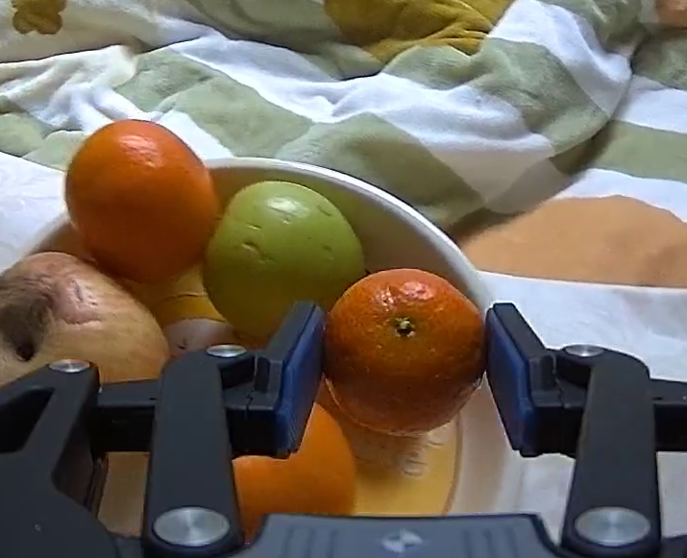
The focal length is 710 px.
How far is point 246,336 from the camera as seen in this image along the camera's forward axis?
0.247m

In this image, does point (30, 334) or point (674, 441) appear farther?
point (30, 334)

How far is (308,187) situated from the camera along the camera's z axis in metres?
0.248

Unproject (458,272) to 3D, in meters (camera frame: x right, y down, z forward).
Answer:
(0.038, -0.002, 0.236)

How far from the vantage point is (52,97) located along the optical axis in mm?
604

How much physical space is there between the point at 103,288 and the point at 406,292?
0.112 metres

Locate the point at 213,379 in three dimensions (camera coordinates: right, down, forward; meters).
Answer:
(-0.018, 0.014, 0.098)

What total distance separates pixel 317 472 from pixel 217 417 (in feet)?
0.369

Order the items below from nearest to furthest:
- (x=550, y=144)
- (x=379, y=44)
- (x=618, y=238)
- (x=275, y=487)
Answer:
(x=275, y=487)
(x=618, y=238)
(x=550, y=144)
(x=379, y=44)

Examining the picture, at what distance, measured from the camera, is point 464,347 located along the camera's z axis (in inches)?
5.21

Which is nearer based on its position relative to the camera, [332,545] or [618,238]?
[332,545]

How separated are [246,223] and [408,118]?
263 mm

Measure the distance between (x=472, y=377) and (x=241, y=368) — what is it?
48 millimetres

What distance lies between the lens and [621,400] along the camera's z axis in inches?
3.40

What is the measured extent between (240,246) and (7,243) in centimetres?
13.5

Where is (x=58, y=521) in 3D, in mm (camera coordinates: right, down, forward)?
(-27, 24, 61)

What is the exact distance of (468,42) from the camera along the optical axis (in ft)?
1.744

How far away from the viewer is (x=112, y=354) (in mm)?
200

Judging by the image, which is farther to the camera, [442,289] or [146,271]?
[146,271]

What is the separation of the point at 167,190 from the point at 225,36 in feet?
1.487

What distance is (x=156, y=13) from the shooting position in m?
0.622

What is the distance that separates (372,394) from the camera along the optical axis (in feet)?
0.439

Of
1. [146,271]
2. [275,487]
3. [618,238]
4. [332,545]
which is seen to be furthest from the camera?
[618,238]
